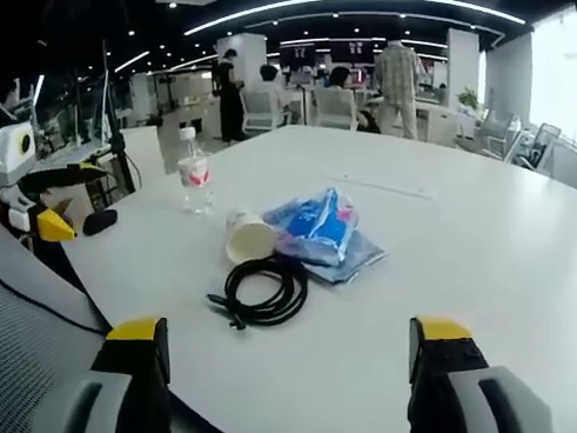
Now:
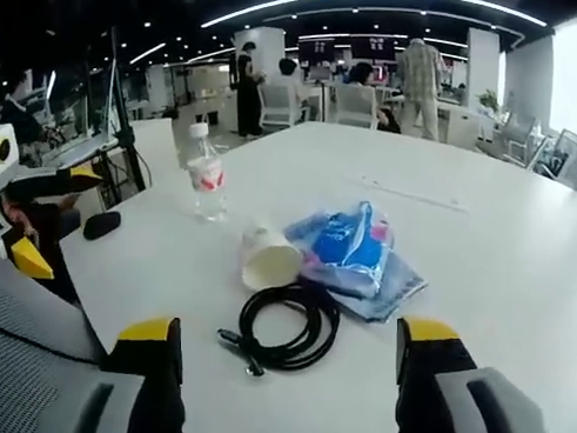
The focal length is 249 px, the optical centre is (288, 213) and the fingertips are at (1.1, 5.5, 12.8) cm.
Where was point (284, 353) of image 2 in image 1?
[263, 311]
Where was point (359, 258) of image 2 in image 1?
[324, 232]
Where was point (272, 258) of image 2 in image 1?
[251, 235]
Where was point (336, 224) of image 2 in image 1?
[307, 208]
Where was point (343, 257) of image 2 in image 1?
[310, 231]
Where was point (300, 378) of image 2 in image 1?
[276, 332]
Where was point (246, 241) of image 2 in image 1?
[229, 225]
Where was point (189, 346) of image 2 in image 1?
[179, 317]
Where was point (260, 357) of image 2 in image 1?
[242, 314]
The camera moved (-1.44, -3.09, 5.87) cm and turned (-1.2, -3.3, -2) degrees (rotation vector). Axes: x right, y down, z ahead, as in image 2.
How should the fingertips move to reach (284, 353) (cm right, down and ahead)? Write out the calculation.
In image 1: (263, 311)
Lens distortion: too large to triangulate
Depth ≈ 21.4 cm
Right of the camera ≈ -0.3 cm
Down from the camera ≈ 13.5 cm
From the fingertips = (right, down, depth) - fingertips = (-0.3, 13.5, 21.4) - (1.1, 5.5, 12.8) = (-1.4, 8.0, 8.6) cm
Between the fingers? no
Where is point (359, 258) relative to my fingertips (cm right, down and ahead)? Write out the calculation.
In image 1: (324, 232)
Lens distortion: small
Corrected for the turn = (324, 232) rotated by (1.2, 3.3, 2) degrees = (338, 228)
Parallax in y = 228 - 258 = -30 px
Pixels from centre = 228 - 213 = 15 px
Depth = (focal length * move down - pixels from centre * move ahead) / parallax = (249 * (-3.09) - 15 * 5.87) / (-30) = (-769.41 - 88.05) / (-30) = -857.46 / (-30) = 28.6 cm
Right of the camera ≈ 8.4 cm
Down from the camera ≈ 5.3 cm
From the fingertips = (right, down, depth) - fingertips = (8.4, 5.3, 28.6) - (1.1, 5.5, 12.8) = (7.3, -0.2, 15.8) cm
Between the fingers? no
